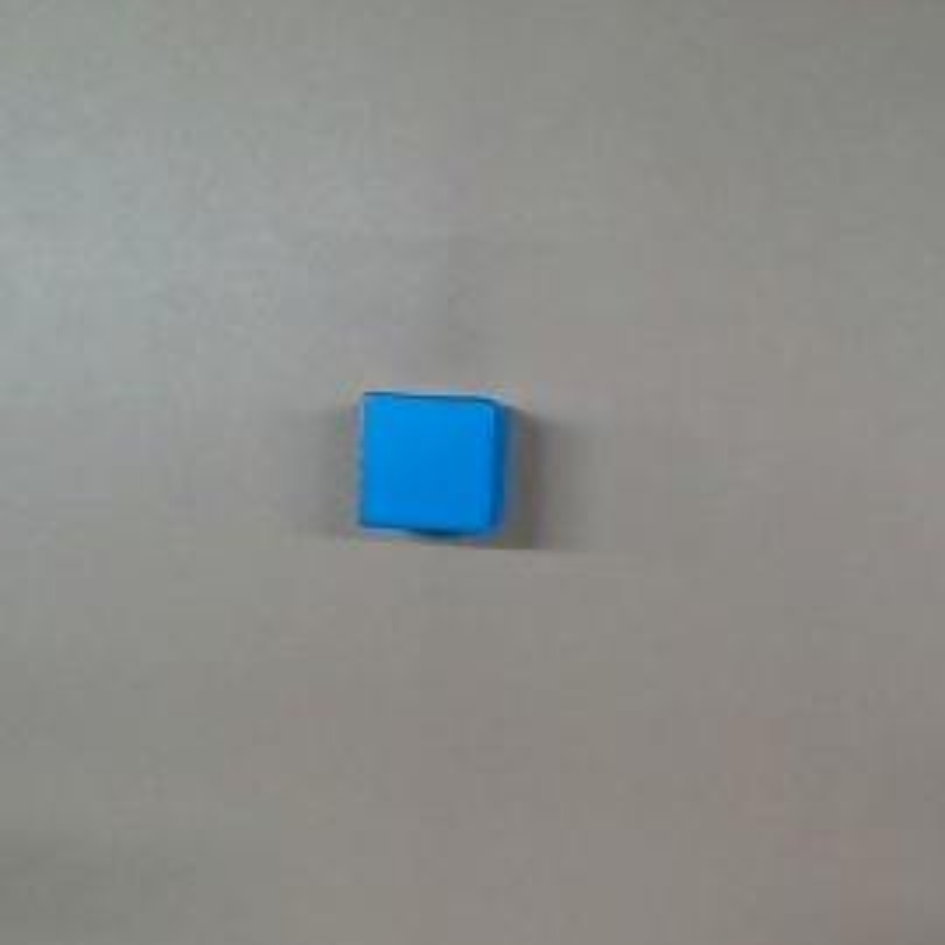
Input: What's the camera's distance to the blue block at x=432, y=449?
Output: Depth: 48.8 cm.
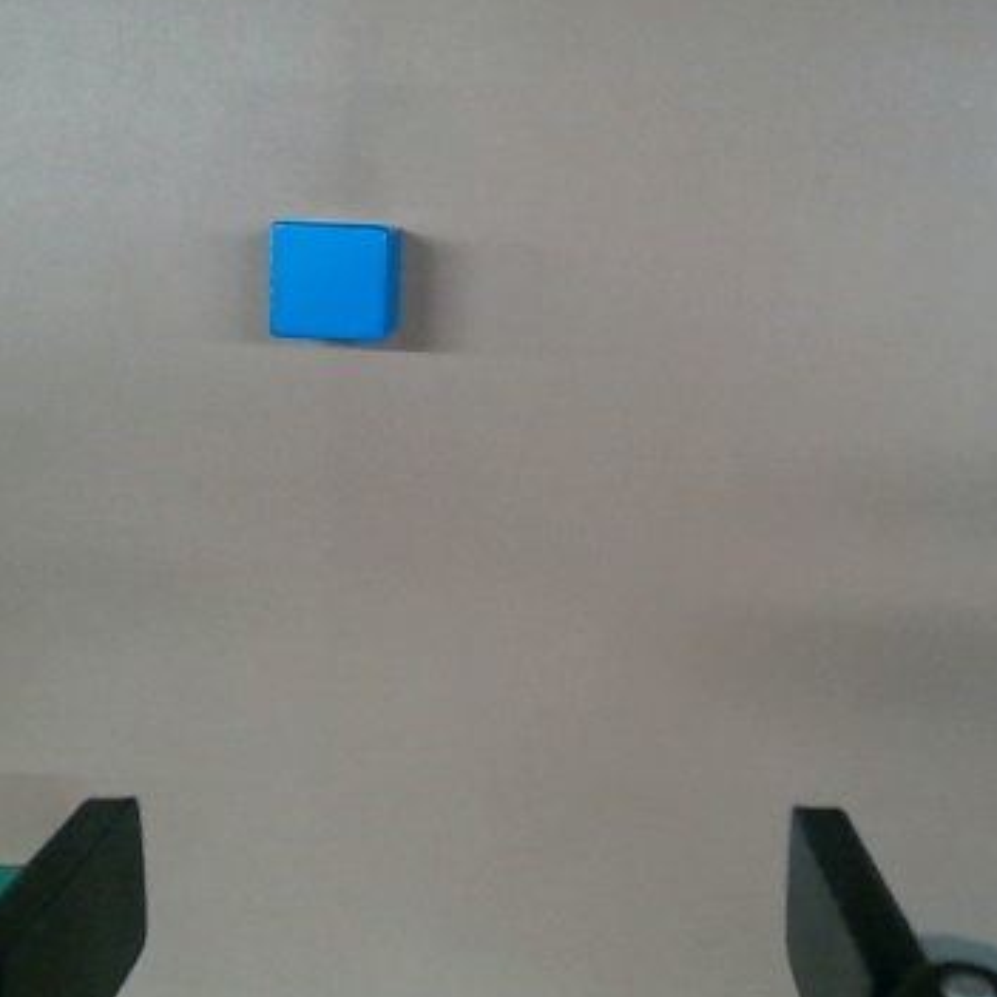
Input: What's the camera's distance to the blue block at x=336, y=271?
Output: Depth: 45.9 cm.
